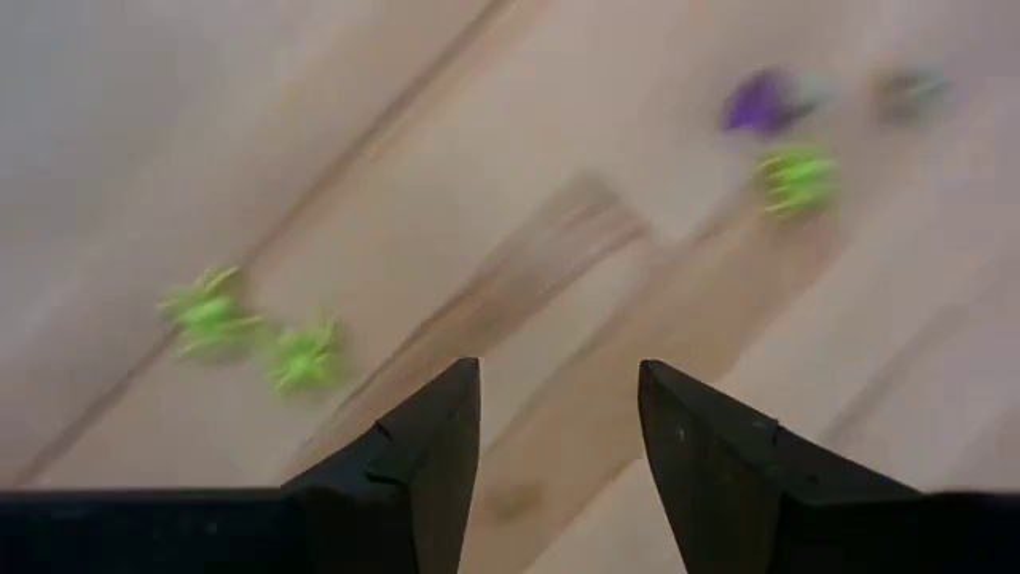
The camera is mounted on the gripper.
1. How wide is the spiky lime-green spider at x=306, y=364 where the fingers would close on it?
2.1 centimetres
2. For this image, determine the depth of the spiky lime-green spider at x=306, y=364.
16.9 centimetres
